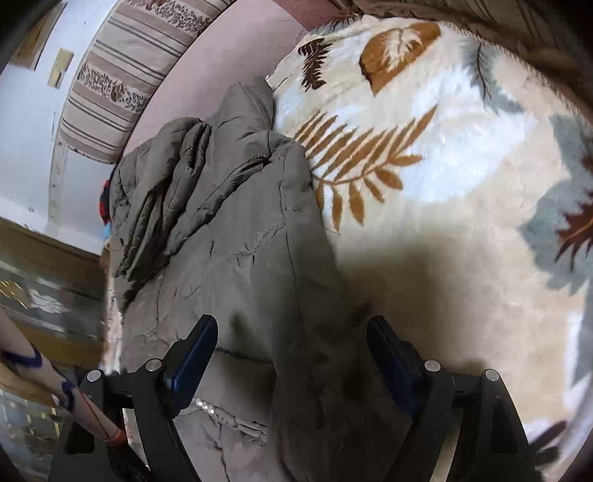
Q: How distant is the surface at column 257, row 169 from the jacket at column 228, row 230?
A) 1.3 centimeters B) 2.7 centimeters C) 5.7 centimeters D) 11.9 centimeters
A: C)
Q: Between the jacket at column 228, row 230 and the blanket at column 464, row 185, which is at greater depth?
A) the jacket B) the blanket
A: A)
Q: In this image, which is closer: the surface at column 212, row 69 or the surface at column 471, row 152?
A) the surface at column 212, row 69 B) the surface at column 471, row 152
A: B)
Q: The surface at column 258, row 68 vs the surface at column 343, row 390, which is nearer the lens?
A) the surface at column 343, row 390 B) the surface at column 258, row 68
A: A)
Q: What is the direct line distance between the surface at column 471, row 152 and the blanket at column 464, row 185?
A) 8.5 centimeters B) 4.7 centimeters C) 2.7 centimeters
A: C)
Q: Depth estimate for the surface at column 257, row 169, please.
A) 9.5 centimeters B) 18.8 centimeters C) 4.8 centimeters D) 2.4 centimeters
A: B)
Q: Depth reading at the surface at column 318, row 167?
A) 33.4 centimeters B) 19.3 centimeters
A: B)
